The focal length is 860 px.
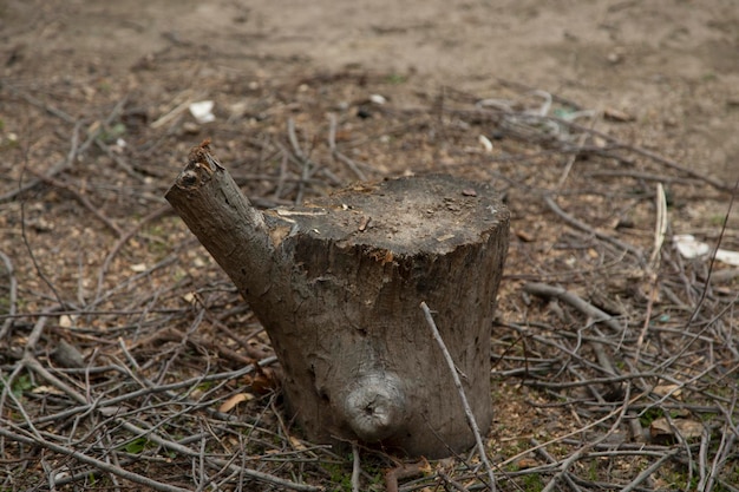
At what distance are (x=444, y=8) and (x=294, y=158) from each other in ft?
9.14

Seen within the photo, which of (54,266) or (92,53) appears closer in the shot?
(54,266)

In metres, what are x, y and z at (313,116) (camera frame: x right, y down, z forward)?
(-0.33, -0.77, 5.11)

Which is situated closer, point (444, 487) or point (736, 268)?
point (444, 487)

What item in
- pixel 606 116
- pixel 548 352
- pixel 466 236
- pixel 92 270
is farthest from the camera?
pixel 606 116

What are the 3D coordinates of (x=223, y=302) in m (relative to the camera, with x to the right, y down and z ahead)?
(-0.58, 0.23, 3.43)

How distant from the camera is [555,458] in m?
2.63

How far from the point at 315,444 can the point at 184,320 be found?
945mm

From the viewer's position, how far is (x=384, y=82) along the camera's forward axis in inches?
221

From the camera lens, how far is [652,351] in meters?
3.20

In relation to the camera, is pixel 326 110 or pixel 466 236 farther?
pixel 326 110

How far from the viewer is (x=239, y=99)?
17.6 ft

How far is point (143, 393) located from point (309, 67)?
3559 millimetres

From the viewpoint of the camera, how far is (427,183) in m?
2.69

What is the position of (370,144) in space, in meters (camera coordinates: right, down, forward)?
(0.00, -0.57, 4.82)

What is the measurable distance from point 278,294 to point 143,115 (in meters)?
3.05

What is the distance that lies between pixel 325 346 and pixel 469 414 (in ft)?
1.78

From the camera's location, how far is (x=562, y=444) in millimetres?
2742

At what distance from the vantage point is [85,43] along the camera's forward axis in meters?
6.25

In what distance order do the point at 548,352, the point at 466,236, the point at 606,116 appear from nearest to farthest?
the point at 466,236
the point at 548,352
the point at 606,116

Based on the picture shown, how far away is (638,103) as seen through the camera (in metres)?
5.35

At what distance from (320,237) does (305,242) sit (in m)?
0.05

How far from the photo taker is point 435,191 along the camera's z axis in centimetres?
264
